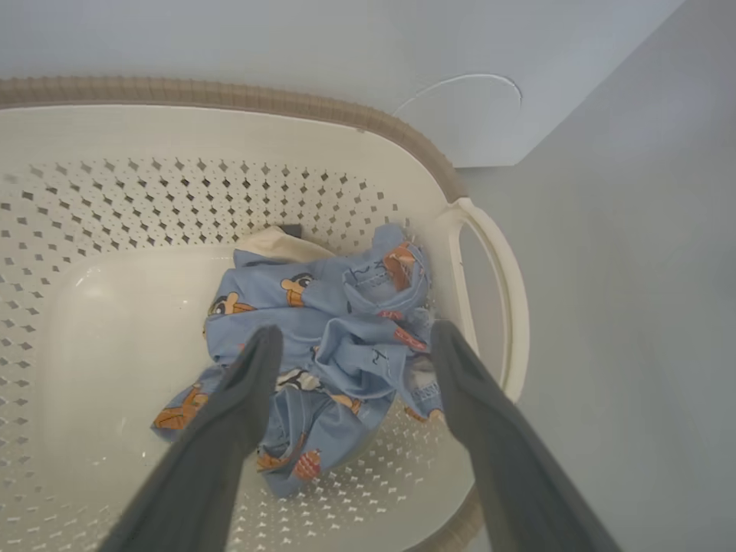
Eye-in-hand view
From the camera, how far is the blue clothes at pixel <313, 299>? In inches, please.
9.6 inches
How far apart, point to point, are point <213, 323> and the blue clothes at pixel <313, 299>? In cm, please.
7.7 centimetres
